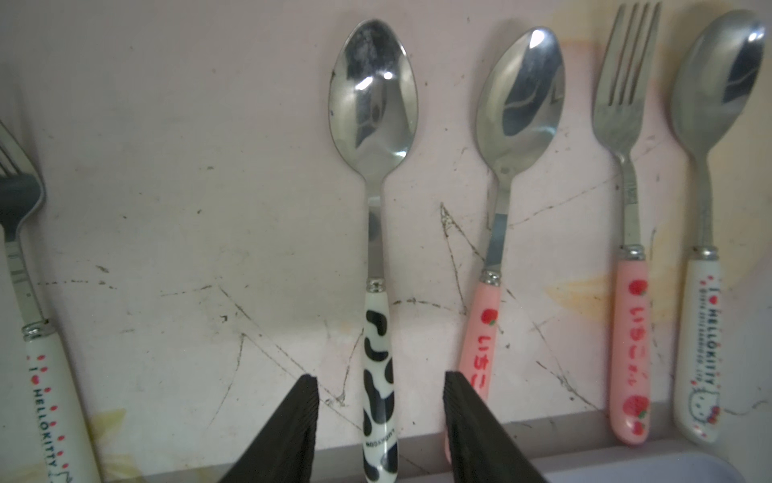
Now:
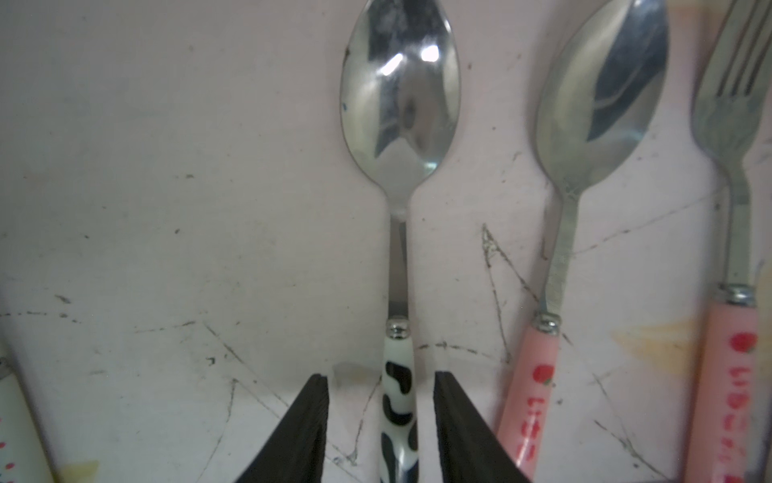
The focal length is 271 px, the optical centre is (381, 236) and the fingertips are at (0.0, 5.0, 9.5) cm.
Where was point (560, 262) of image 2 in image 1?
[499, 230]
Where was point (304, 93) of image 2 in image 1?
[301, 103]
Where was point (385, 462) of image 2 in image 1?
[368, 396]
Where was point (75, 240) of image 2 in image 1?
[114, 220]
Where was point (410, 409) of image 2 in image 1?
[386, 348]
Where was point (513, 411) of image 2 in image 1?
[467, 349]
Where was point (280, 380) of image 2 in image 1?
[280, 333]
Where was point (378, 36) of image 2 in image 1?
[355, 62]
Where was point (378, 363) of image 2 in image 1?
[361, 316]
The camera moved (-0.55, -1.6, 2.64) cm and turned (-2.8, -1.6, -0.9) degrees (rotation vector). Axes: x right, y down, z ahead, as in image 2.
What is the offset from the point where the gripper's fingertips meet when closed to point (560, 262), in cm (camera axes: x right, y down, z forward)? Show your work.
Same point in image 1: (499, 230)
Lens distortion: small
Without the rotation = (499, 230) rotated by (2.8, 1.6, 0.9) degrees = (509, 219)
Shift in x = 509 - 560 = -51 px
Pixels from centre = 509 - 381 = 128 px
Depth = (focal length · move right - pixels from centre · move ahead) / shift = (271 · (-0.55) - 128 · 2.64) / (-51) = (-149.05 - 337.92) / (-51) = -486.97 / (-51) = 9.5 cm
Right of the camera = (x - centre x) · depth / focal length = (560 - 381) · 9.5 / 271 = 6.3 cm
Down from the camera = (y - centre y) · depth / focal length = (262 - 236) · 9.5 / 271 = 0.9 cm
Offset = (right, down, depth) - fingertips = (6.3, 0.9, 9.5) - (0.0, 5.0, 9.5) = (6.3, -4.1, 0.0) cm
Would the fingertips close on that exact spot? no
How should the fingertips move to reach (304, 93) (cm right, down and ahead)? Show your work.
Same point in image 1: (301, 103)
Lens distortion: small
Without the rotation = (301, 103) rotated by (2.8, 1.6, 0.9) degrees = (309, 86)
Shift in y = 86 - 93 = -7 px, too small to triangulate
Estimated depth ≈ 9.2 cm
Right of the camera ≈ -2.6 cm
Down from the camera ≈ -4.5 cm
Offset = (right, down, depth) - fingertips = (-2.6, -4.5, 9.2) - (0.0, 5.0, 9.5) = (-2.6, -9.5, -0.3) cm
Would the fingertips close on that exact spot? no
